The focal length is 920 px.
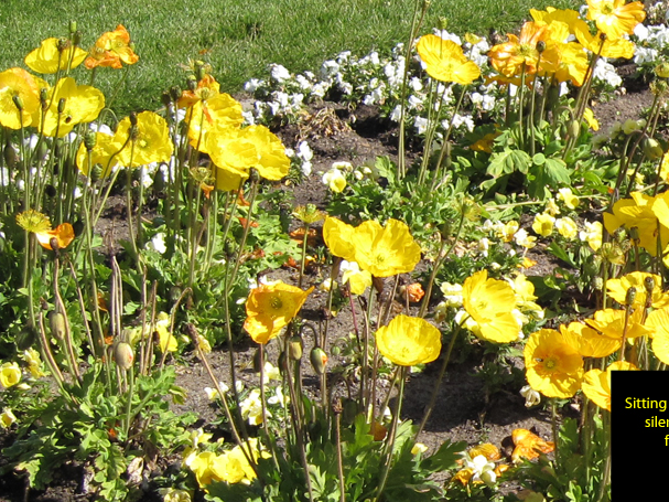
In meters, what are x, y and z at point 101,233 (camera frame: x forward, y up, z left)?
(3.53, 0.07, 0.88)

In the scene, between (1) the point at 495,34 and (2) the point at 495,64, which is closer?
(2) the point at 495,64

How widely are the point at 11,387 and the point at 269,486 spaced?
1025mm

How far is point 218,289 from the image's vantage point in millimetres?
3004

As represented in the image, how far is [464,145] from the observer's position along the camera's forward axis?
393cm

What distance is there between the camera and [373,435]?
2.01 m

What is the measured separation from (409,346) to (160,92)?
326 cm

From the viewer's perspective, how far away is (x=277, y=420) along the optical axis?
7.97 ft

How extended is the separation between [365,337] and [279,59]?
10.7 feet

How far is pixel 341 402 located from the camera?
1996 mm

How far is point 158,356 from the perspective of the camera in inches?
112

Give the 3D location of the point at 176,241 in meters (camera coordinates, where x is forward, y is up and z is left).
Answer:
(3.09, 0.03, 0.53)

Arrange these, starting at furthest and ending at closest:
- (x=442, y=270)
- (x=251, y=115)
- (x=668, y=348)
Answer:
(x=251, y=115)
(x=442, y=270)
(x=668, y=348)

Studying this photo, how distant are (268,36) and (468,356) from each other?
293 centimetres

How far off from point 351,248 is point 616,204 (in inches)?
26.7

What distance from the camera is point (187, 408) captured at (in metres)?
2.69

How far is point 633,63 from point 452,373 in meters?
2.60

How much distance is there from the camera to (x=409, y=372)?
276 cm

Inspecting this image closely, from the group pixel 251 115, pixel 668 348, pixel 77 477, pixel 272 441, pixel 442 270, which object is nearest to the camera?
pixel 668 348

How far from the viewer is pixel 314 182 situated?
3872mm

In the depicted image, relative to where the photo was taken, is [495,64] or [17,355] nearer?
[17,355]

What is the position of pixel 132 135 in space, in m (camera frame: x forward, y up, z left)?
(2.32, 0.29, 0.50)
